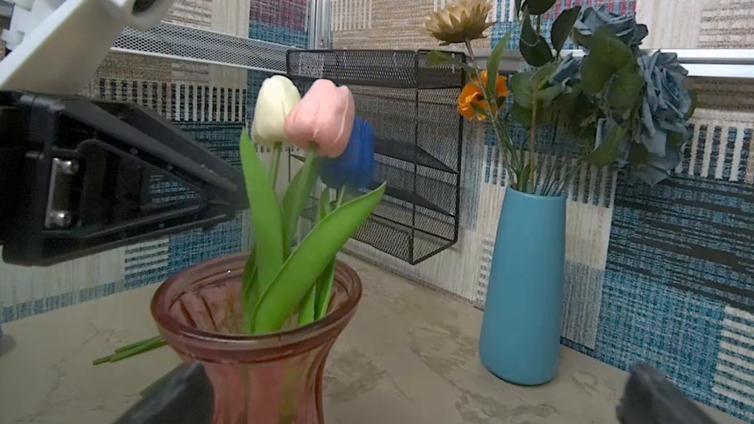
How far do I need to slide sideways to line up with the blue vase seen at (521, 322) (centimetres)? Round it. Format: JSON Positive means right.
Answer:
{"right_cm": 13}
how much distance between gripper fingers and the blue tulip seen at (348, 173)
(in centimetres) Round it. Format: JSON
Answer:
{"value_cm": 17}
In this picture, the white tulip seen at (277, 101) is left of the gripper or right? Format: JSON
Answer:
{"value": "left"}
